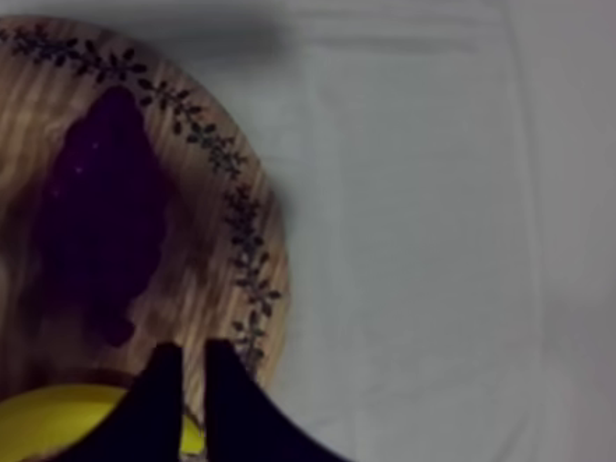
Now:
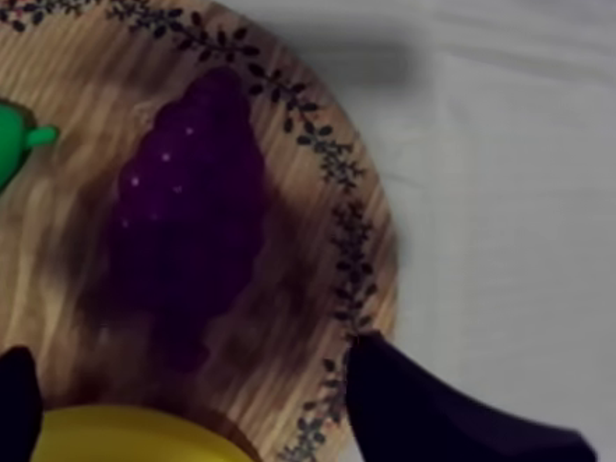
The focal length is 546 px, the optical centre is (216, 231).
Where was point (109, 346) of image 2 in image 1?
[50, 336]
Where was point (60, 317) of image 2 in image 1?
[5, 317]
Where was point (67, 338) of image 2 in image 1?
[14, 334]
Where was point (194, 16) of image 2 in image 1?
[88, 43]
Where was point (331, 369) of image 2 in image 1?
[241, 329]
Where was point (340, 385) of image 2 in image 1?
[250, 342]
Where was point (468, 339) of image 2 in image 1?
[359, 290]
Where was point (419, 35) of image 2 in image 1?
[285, 34]
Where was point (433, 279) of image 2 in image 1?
[319, 242]
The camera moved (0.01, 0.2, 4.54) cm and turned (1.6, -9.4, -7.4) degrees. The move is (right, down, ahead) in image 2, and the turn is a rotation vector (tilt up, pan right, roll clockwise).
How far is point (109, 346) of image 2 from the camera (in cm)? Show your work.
Match in image 1: (50, 336)
Lens distortion: too large to triangulate
Depth by eye ≈ 25.3 cm
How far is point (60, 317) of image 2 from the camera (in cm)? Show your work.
Match in image 1: (5, 317)
Lens distortion: too large to triangulate
Depth by eye ≈ 25.0 cm
